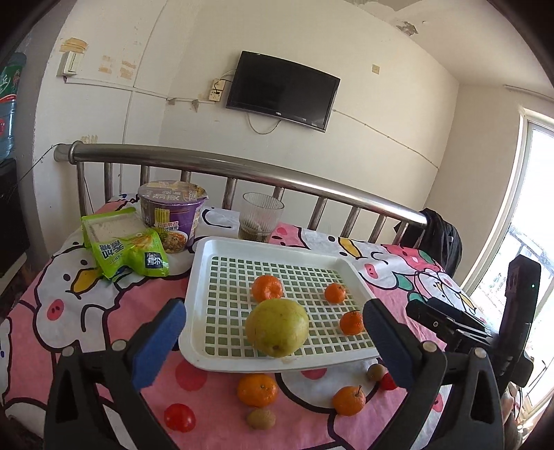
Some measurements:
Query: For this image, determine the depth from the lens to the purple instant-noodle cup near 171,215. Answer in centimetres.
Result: 32 cm.
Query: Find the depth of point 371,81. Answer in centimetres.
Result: 127 cm.
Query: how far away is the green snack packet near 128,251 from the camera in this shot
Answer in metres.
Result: 0.25 m.
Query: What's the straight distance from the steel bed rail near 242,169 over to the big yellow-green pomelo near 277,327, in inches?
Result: 18 in.
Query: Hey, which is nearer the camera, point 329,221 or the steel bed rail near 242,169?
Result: The steel bed rail near 242,169.
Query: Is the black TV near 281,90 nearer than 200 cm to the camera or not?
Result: Yes.
